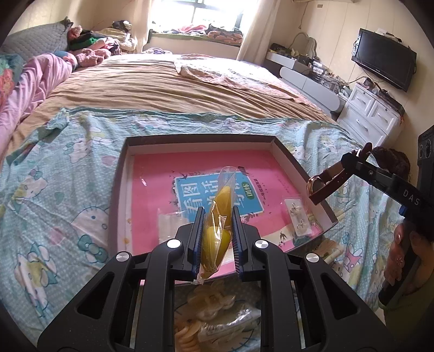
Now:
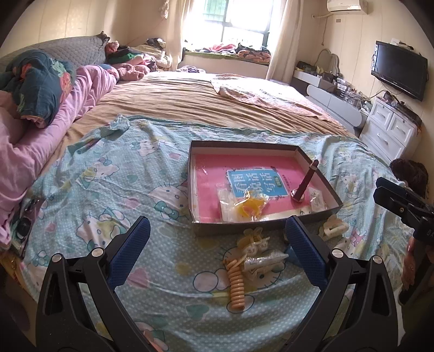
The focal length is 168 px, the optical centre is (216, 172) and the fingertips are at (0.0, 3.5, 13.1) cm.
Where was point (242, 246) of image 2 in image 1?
[196, 307]
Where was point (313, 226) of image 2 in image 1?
[297, 254]
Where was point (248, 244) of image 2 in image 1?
[203, 306]
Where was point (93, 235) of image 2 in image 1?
[25, 282]
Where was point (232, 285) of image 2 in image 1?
out of view
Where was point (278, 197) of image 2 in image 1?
[248, 216]
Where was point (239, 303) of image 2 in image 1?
out of view
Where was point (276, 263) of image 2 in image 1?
[246, 325]
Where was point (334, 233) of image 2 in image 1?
[328, 263]
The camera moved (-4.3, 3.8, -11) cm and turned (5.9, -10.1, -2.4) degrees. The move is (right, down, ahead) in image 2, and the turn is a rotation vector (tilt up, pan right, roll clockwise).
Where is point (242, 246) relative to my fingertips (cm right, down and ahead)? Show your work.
Same point in image 1: (196, 307)
Lens distortion: too large to triangulate
Depth ≈ 22.5 cm
Right of the camera ≈ 3.8 cm
Down from the camera ≈ 10.8 cm
From the fingertips = (right, down, depth) - fingertips = (3.8, 10.8, 22.5) - (0.0, 3.5, 13.1) = (3.8, 7.3, 9.4) cm
Between the fingers? no
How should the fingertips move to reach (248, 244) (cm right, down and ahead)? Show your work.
Same point in image 1: (203, 306)
Lens distortion: too large to triangulate
Depth ≈ 22.2 cm
Right of the camera ≈ 4.5 cm
Down from the camera ≈ 10.2 cm
From the fingertips = (right, down, depth) - fingertips = (4.5, 10.2, 22.2) - (0.0, 3.5, 13.1) = (4.5, 6.7, 9.1) cm
Between the fingers? no
